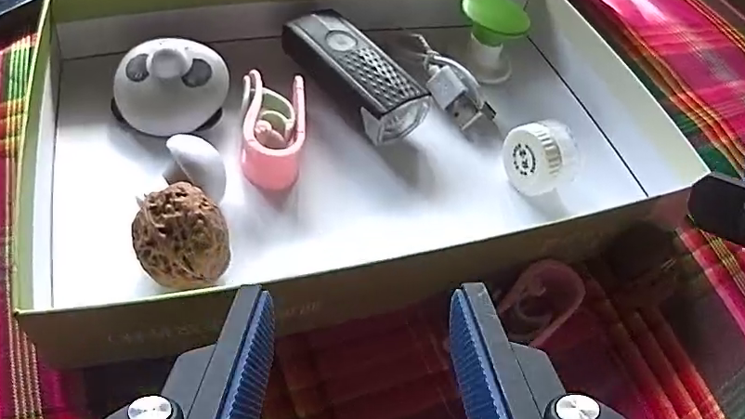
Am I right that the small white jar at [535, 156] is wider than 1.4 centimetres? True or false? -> true
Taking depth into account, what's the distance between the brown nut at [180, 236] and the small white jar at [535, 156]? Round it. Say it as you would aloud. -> thirteen centimetres
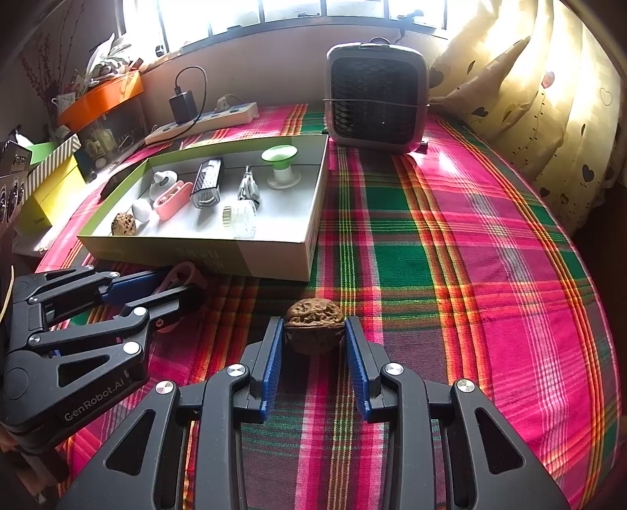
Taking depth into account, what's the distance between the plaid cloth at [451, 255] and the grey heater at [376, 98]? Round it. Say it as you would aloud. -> seventeen centimetres
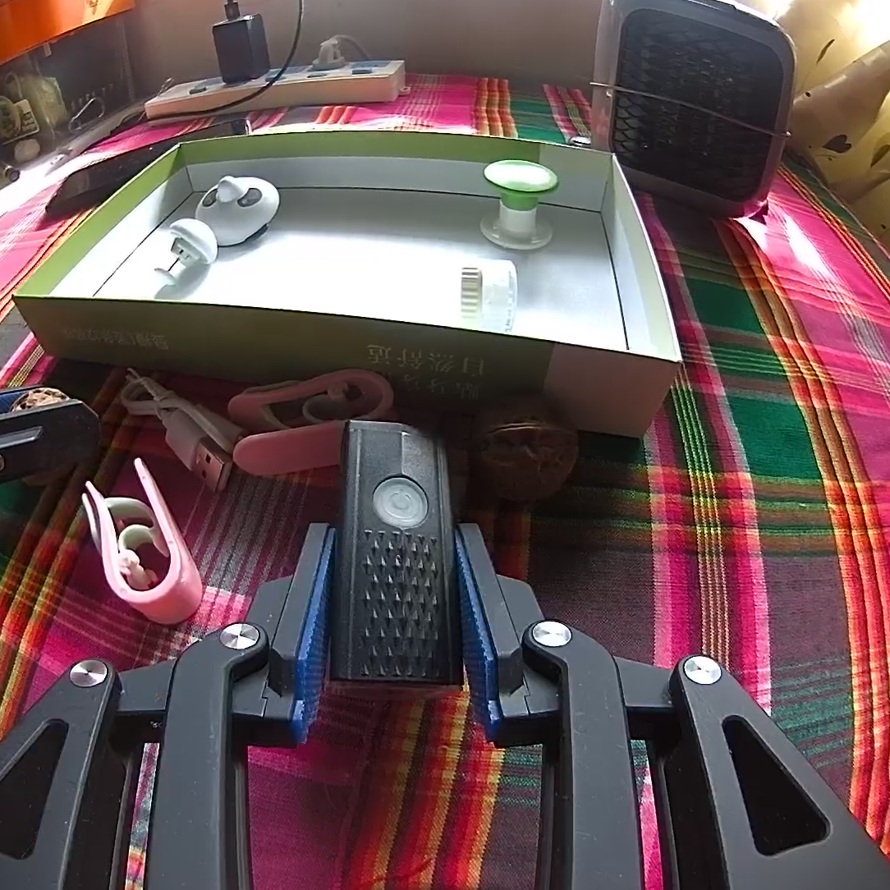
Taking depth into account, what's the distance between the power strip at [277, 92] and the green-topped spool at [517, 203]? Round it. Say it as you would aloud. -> thirty-one centimetres
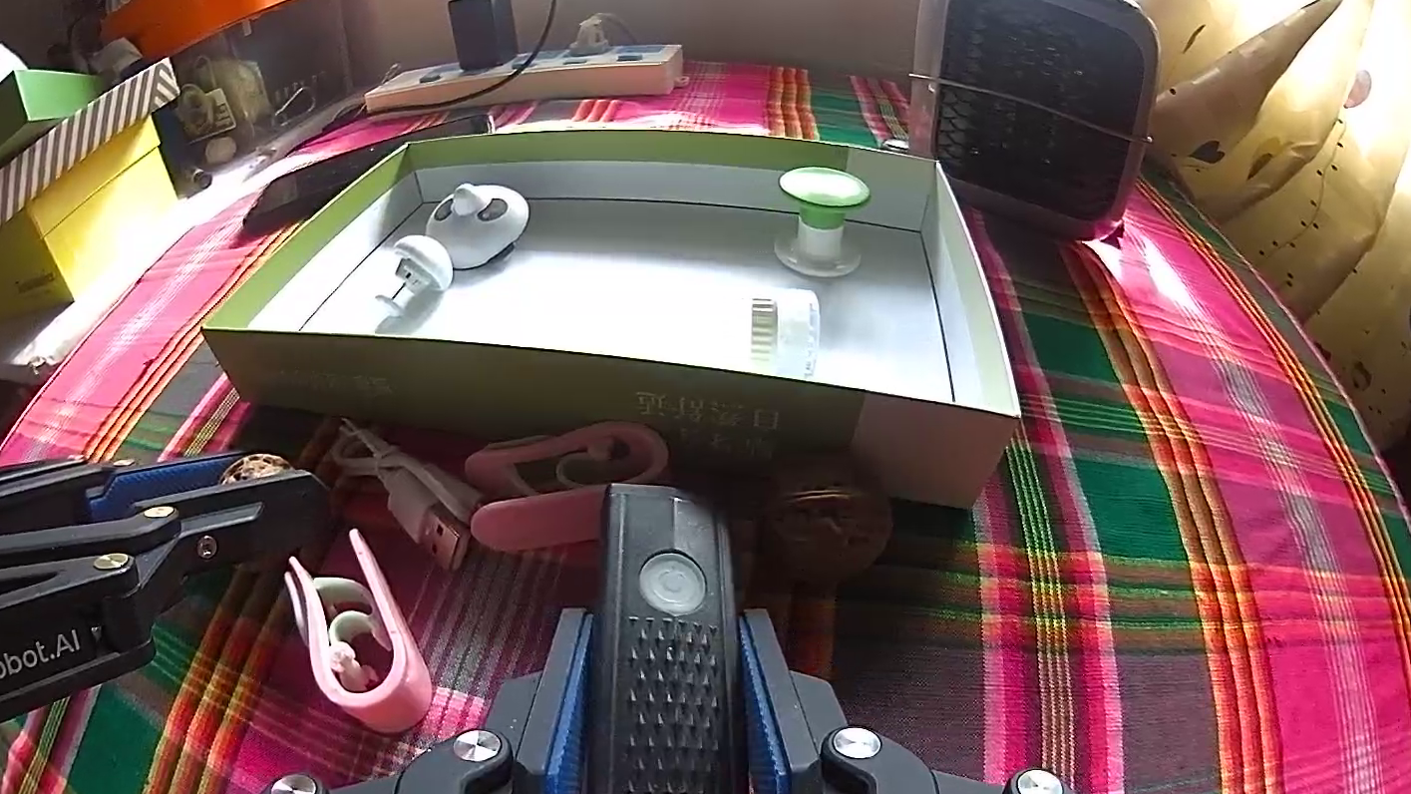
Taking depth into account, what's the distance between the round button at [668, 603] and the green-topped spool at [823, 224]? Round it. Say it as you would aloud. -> fifteen centimetres
